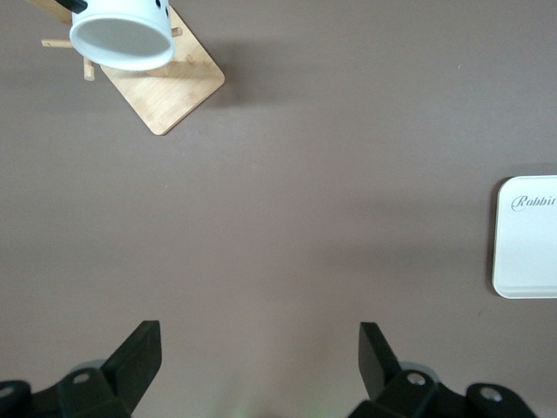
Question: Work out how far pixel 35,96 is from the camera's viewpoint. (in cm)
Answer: Its depth is about 60 cm.

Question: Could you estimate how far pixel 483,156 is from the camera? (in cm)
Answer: 58 cm from the camera.

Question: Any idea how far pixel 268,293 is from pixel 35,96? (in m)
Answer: Somewhere around 0.55 m.

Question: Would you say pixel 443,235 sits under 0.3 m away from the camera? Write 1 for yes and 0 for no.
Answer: 0

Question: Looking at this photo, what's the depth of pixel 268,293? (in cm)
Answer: Somewhere near 64 cm.

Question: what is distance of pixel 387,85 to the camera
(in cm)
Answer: It's roughly 57 cm from the lens.

